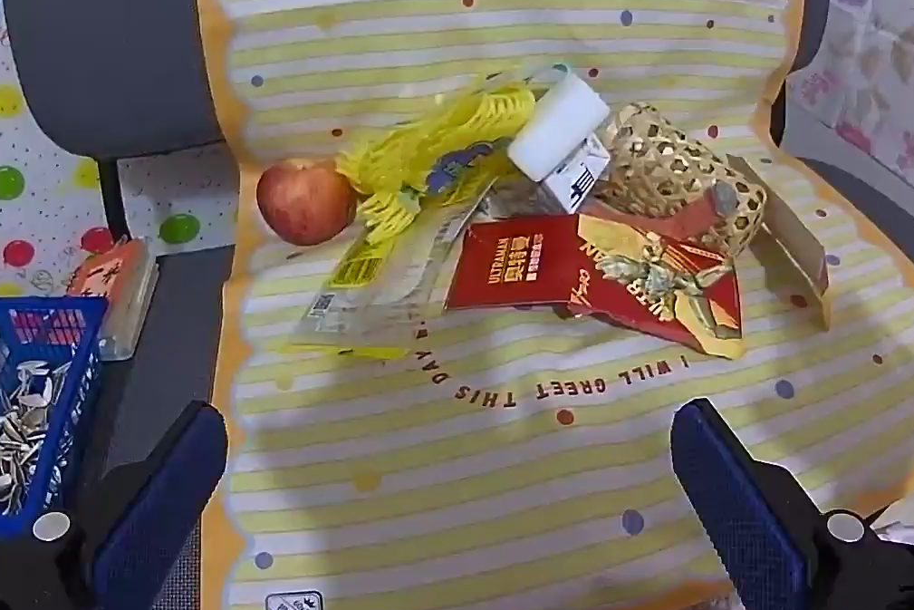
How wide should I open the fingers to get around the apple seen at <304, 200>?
To fit around the apple seen at <304, 200>, the fingers should spread 2.7 inches.

